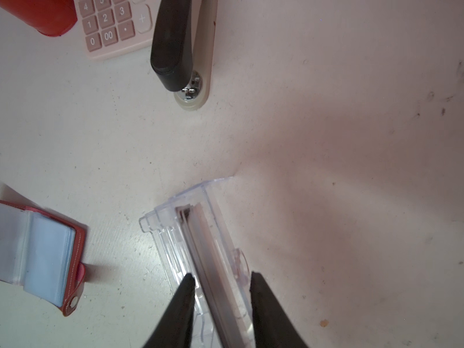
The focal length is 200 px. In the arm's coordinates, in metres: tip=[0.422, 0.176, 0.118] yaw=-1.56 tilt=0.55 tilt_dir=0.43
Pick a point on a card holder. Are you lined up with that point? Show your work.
Card holder: at (28, 245)
Going straight down, the gripper lands at: (241, 230)
Error right in the picture: about -0.279 m
Error up in the picture: about -0.034 m
Picture right, in the arm's axes = (cos(yaw), sin(yaw)) = (cos(-1.56), sin(-1.56)) = (0.011, -1.000)
Picture up, in the arm's axes = (-sin(yaw), cos(yaw)) = (1.000, 0.011)
Move = error right * picture right + error up * picture up = -0.279 * (0.011, -1.000) + (-0.034) * (1.000, 0.011) = (-0.037, 0.279) m
Target = tip + move = (0.422, 0.176) + (-0.037, 0.279) = (0.385, 0.455) m
Length of the move = sqrt((-0.037)^2 + 0.279^2) = 0.281 m
Lined up (within 0.02 m)? 0.281 >= 0.02, so no
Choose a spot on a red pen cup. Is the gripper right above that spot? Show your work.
Red pen cup: at (47, 15)
Going straight down, the gripper lands at: (241, 230)
Error right in the picture: about -0.215 m
Error up in the picture: about 0.223 m
Picture right, in the arm's axes = (cos(yaw), sin(yaw)) = (cos(-1.56), sin(-1.56)) = (0.011, -1.000)
Picture up, in the arm's axes = (-sin(yaw), cos(yaw)) = (1.000, 0.011)
Move = error right * picture right + error up * picture up = -0.215 * (0.011, -1.000) + 0.223 * (1.000, 0.011) = (0.221, 0.217) m
Target = tip + move = (0.422, 0.176) + (0.221, 0.217) = (0.643, 0.393) m
Length of the move = sqrt(0.221^2 + 0.217^2) = 0.310 m
Lined up (within 0.02 m)? 0.310 >= 0.02, so no
